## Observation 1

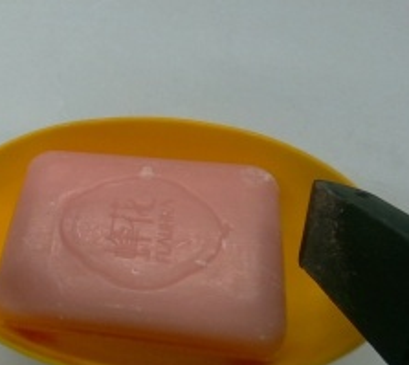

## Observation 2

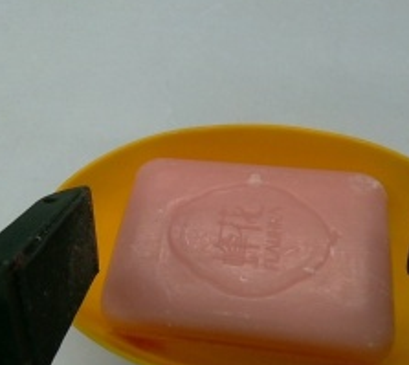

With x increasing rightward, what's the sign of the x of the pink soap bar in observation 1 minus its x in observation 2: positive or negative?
negative
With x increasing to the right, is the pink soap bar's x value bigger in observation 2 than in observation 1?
yes
